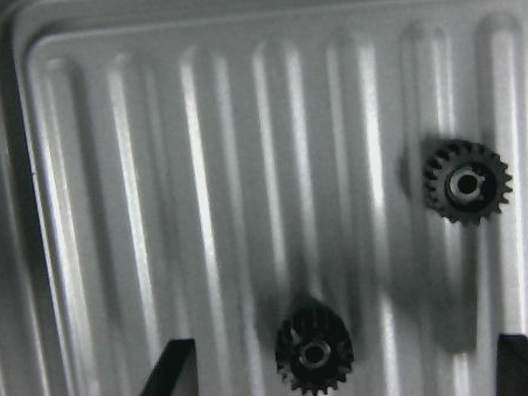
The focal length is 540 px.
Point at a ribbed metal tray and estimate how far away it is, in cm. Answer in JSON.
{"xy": [193, 119], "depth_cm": 15.4}
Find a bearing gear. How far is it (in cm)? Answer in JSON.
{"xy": [466, 178], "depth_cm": 14.2}
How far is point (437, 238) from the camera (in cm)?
15.3
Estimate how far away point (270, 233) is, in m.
0.157
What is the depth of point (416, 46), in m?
0.147
